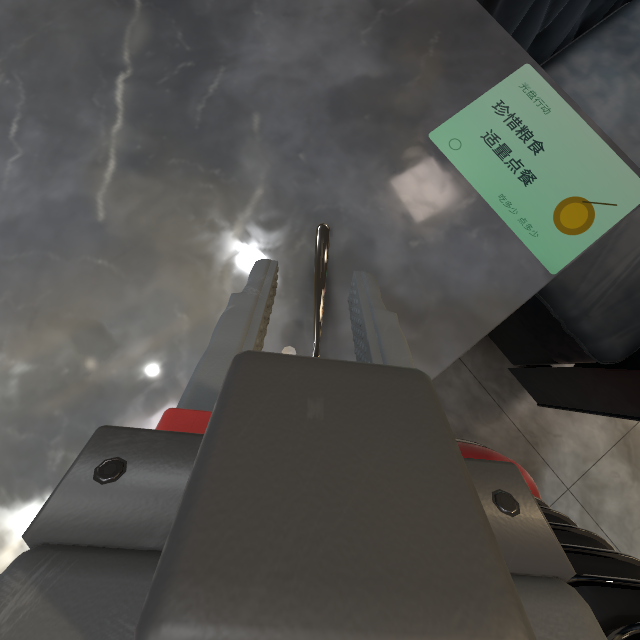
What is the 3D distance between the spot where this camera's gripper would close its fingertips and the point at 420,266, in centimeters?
8.9

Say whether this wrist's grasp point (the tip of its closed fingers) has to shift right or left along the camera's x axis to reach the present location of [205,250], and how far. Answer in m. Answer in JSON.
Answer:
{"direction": "left", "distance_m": 0.072}

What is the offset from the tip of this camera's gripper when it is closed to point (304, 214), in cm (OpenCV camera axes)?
(-0.8, -5.1, 5.7)

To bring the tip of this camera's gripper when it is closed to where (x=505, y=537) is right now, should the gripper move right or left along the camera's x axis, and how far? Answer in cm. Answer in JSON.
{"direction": "right", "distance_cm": 3.3}

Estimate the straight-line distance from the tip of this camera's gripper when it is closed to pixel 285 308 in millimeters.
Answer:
52

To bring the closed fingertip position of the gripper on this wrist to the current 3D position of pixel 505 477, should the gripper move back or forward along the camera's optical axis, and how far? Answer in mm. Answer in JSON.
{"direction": "back", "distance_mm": 104}

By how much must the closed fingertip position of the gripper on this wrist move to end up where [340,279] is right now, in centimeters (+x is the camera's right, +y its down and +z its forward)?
(1.6, -0.7, 5.1)

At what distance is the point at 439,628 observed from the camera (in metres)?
0.025

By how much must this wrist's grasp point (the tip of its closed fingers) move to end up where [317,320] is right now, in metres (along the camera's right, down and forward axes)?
(0.001, 0.020, 0.035)

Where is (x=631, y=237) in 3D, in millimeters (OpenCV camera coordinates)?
(528, -140, 565)

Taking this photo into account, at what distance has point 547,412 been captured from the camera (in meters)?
0.942

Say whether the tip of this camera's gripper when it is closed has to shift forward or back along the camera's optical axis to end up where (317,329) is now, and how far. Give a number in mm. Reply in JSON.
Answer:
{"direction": "forward", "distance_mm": 33}

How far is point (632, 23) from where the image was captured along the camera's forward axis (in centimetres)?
63.3

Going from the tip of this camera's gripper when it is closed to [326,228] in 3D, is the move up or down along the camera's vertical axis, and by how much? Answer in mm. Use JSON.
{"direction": "up", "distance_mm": 41}

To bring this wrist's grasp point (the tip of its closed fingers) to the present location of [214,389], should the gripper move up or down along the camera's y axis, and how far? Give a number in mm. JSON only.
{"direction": "down", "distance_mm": 37}

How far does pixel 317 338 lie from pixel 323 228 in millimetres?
74

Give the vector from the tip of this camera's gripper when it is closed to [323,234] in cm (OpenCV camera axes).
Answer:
(0.5, -3.7, 5.2)

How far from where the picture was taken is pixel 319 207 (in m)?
0.225
